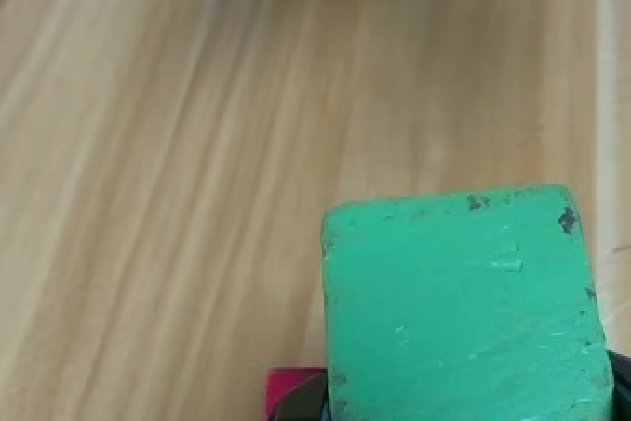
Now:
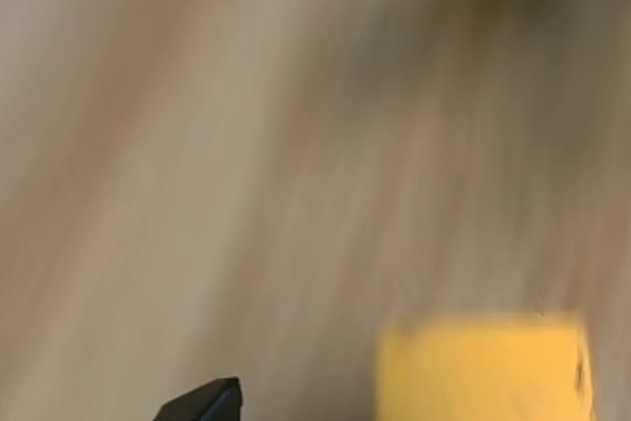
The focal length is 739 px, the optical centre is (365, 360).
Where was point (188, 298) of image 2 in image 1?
[21, 276]
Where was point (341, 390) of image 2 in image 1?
[218, 363]
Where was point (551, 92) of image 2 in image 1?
[437, 16]
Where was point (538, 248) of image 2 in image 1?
[441, 179]
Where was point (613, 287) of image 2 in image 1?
hidden
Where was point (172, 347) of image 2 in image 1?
[1, 335]
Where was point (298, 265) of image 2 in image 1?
[157, 225]
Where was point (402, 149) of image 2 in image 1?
[273, 89]
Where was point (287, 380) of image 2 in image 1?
[149, 359]
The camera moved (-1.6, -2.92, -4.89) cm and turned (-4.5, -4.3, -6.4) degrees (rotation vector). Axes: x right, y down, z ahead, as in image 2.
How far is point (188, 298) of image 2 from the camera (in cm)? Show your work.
Same point in image 1: (21, 276)
Lens distortion: small
Without the rotation = (21, 276) rotated by (4.5, 4.3, 6.4) degrees = (96, 186)
Parallax in y = 186 - 298 = -112 px
Pixels from centre = 186 - 360 = -174 px
Depth = (focal length × move down - pixels from centre × move ahead) / parallax = (739 × (-2.92) - (-174) × (-4.89)) / (-112) = (-2157.88 - 850.86) / (-112) = -3008.74 / (-112) = 26.9 cm
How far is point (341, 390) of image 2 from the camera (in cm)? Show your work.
Same point in image 1: (218, 363)
Lens distortion: small
Without the rotation = (218, 363) rotated by (4.5, 4.3, 6.4) degrees = (278, 292)
Parallax in y = 292 - 390 = -98 px
Pixels from centre = 292 - 360 = -68 px
Depth = (focal length × move down - pixels from centre × move ahead) / parallax = (739 × (-2.92) - (-68) × (-4.89)) / (-98) = (-2157.88 - 332.52) / (-98) = -2490.4 / (-98) = 25.4 cm
